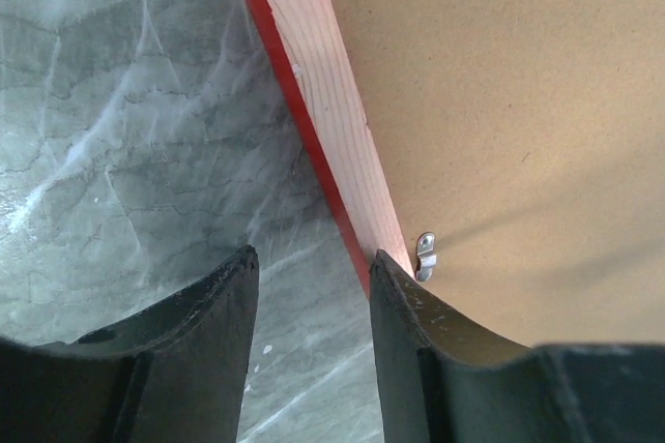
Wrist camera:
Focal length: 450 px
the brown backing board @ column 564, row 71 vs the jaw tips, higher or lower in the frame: higher
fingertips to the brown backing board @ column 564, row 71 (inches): 4
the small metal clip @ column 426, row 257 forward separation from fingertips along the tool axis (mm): 14
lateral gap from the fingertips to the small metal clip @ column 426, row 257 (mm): right: 43
